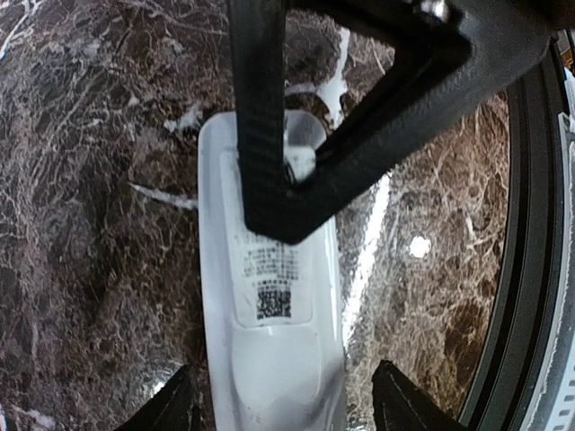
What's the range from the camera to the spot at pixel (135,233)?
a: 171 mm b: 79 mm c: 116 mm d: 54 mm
c
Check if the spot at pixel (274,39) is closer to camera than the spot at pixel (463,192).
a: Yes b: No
a
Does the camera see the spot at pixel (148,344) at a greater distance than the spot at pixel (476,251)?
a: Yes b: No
b
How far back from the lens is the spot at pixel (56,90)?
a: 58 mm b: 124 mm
b
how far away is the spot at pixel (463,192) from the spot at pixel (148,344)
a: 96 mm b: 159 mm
b
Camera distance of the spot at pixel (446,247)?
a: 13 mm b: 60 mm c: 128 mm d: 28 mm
c
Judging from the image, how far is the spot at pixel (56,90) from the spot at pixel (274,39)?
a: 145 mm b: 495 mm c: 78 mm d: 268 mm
a
